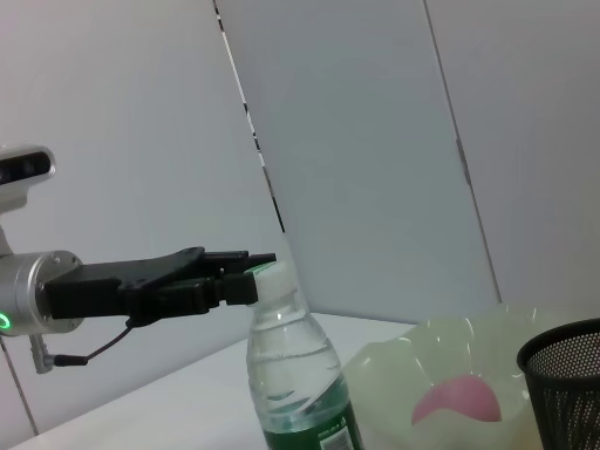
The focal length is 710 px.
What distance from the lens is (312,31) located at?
843 mm

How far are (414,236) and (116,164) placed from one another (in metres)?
0.406

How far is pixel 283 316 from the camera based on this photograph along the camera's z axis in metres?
0.444

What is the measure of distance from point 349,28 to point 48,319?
465 mm

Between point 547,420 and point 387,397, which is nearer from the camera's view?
point 547,420

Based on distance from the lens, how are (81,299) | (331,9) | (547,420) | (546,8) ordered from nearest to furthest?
1. (547,420)
2. (81,299)
3. (546,8)
4. (331,9)

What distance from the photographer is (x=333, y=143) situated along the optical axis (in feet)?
2.882

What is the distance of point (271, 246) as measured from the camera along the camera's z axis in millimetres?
1047

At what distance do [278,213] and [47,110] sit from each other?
1.118 ft

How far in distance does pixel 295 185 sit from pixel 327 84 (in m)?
0.177

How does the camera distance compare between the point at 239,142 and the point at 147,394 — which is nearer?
the point at 147,394

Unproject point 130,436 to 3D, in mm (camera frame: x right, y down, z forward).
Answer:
(-179, 225, 761)

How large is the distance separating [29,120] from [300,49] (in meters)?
0.343

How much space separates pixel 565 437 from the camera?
14.60 inches

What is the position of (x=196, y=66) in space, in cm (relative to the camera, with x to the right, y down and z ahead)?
(-14.4, -22.1, 100.2)

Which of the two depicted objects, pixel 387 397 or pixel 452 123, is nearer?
pixel 387 397

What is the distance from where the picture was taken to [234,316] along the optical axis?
3.329ft

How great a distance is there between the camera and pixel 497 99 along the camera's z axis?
644 millimetres

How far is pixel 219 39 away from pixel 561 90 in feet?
1.857

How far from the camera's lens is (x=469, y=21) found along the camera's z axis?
645 mm

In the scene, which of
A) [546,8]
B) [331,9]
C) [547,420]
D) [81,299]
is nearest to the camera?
[547,420]

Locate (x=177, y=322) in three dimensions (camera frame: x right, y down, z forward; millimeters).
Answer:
(-167, 134, 976)

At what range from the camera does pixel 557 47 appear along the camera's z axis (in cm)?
57.7
